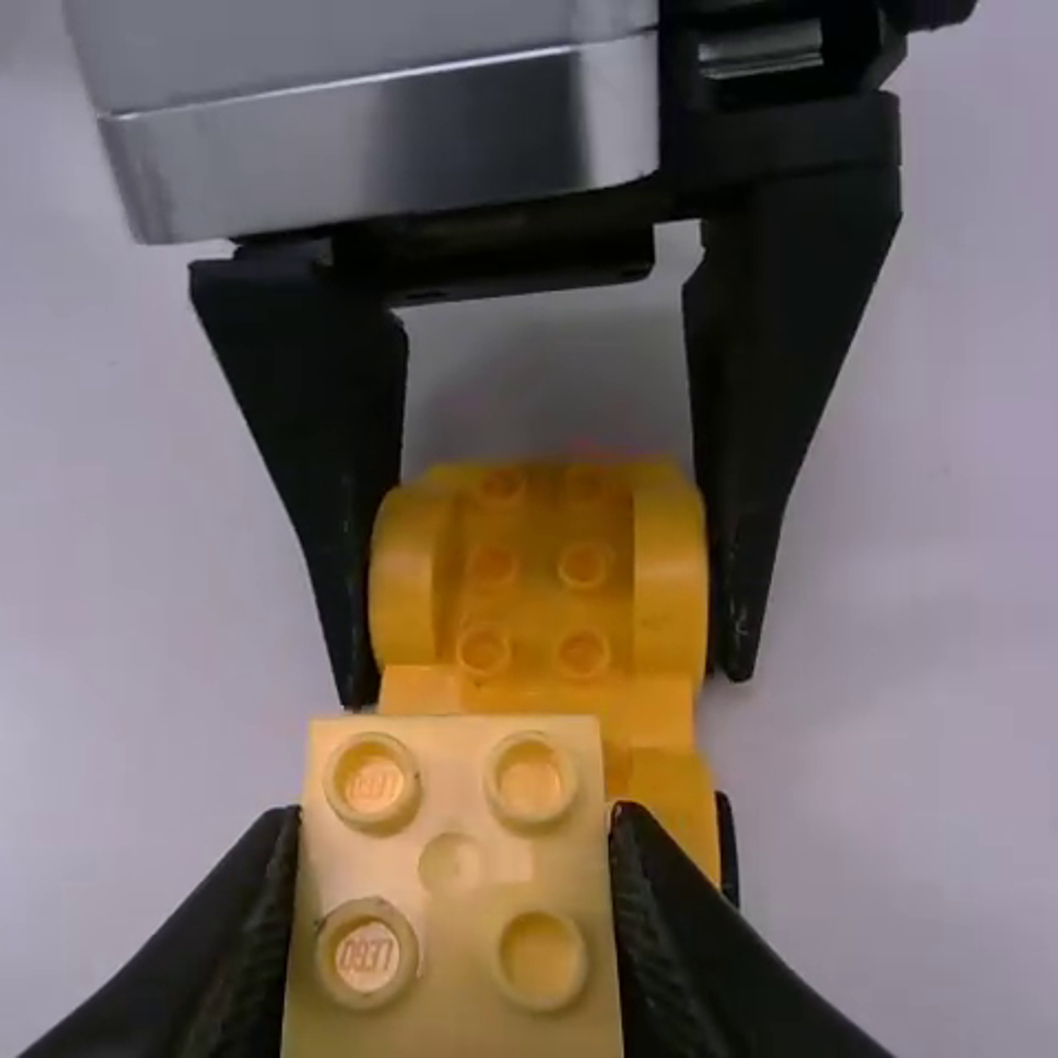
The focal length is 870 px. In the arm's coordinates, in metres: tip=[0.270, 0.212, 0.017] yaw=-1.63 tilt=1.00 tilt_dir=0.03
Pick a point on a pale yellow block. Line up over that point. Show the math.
Pale yellow block: at (455, 865)
Where the gripper would land: (458, 855)
Error right in the image: about 0.001 m
Error up in the image: about -0.003 m
Image right, in the arm's axes = (cos(yaw), sin(yaw)) = (cos(-1.63), sin(-1.63)) = (-0.059, -0.998)
Image up, in the arm's axes = (-sin(yaw), cos(yaw)) = (0.998, -0.059)
Move = error right * image right + error up * image up = 0.001 * (-0.059, -0.998) + (-0.003) * (0.998, -0.059) = (-0.003, -0.001) m
New position = tip + move = (0.270, 0.212) + (-0.003, -0.001) = (0.267, 0.211) m
Distance to move = sqrt((-0.003)^2 + (-0.001)^2) = 0.003 m
Already lined up (within 0.02 m)? 0.003 < 0.02, so yes
